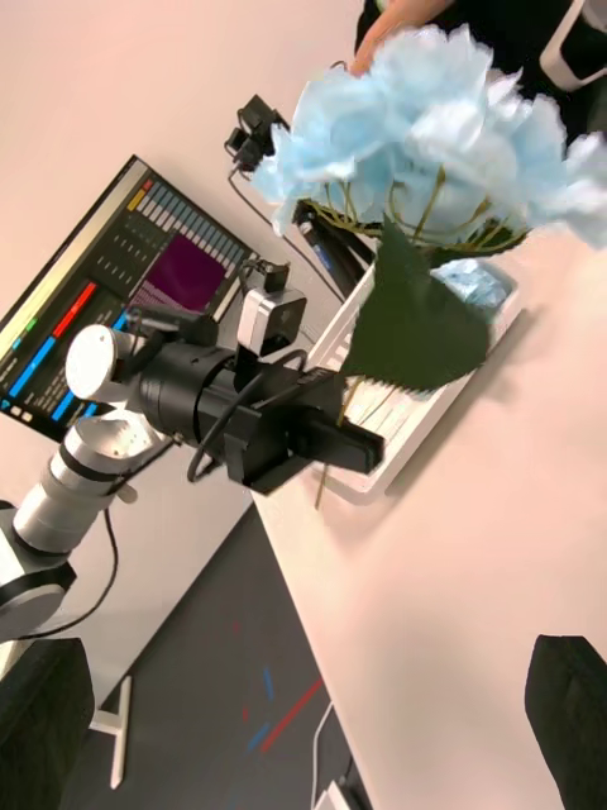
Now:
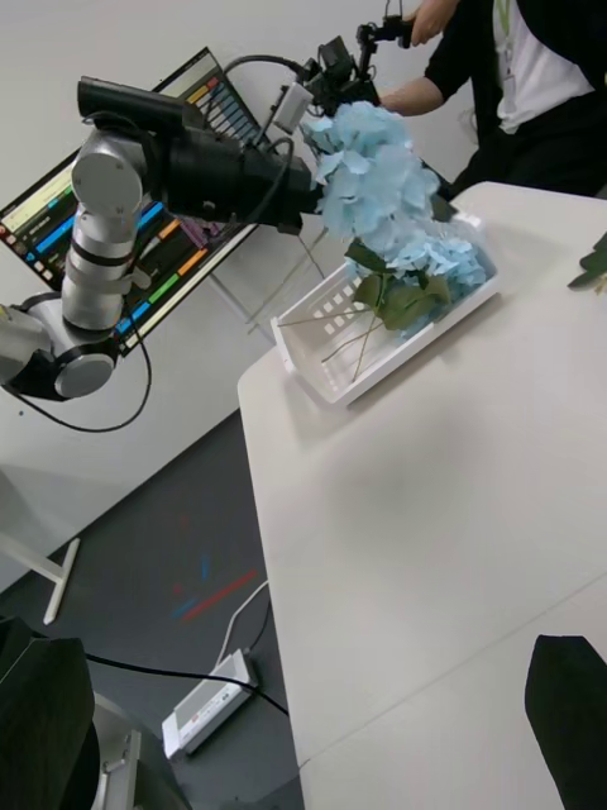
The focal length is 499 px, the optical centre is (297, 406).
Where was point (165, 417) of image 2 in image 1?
[186, 523]
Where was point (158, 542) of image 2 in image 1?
[213, 662]
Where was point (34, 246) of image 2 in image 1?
[7, 391]
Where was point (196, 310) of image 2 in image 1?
hidden
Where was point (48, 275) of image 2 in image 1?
[27, 417]
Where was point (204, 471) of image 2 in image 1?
[241, 570]
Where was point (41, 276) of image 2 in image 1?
[18, 419]
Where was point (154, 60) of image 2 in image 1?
[87, 180]
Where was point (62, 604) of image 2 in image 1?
[127, 760]
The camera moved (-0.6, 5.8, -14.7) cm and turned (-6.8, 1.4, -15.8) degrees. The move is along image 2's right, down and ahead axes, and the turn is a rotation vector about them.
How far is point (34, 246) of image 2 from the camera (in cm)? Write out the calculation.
Match in image 1: (7, 391)
Lens distortion: small
Without the rotation = (7, 391) rotated by (6.8, -1.4, 15.8) degrees = (8, 248)
Parallax in x = 8 - 34 = -26 px
Pixels from centre = 8 - 297 = -289 px
Depth = (focal length * move right - pixels from centre * move ahead) / parallax = (499 * (-0.6) - (-289) * (-14.7)) / (-26) = (-299.4 - 4248.3) / (-26) = -4547.7 / (-26) = 174.9 cm
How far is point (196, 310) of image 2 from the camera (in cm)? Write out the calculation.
Match in image 1: hidden, so can't triangulate
Depth ~ 251.9 cm
